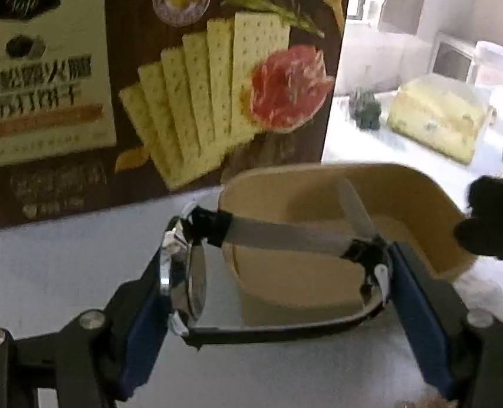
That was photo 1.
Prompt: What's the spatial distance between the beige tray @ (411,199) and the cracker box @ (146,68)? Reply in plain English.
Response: It comes to 0.227 m.

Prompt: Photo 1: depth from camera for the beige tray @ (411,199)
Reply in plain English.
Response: Roughly 0.275 m.

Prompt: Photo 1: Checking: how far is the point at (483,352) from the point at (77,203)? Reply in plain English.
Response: The distance is about 0.291 m.

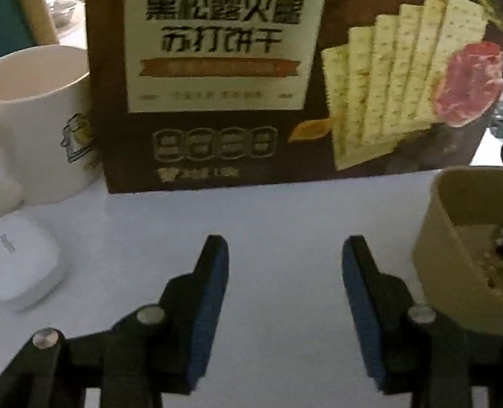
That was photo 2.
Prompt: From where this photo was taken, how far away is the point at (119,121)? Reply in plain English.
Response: I'd estimate 0.206 m.

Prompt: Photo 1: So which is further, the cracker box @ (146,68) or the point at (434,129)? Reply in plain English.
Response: It's the point at (434,129).

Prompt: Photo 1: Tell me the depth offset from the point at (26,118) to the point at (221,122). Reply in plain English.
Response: Roughly 0.070 m.

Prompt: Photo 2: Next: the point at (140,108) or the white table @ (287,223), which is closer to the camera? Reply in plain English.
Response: Going with the point at (140,108).

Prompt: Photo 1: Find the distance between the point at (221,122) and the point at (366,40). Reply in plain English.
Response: It comes to 2.045 m.

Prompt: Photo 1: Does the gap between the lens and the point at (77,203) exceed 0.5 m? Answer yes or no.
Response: no

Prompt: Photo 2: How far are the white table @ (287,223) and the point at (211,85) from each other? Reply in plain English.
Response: Looks like 0.101 m.

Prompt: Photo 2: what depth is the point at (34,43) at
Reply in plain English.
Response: Approximately 0.300 m.

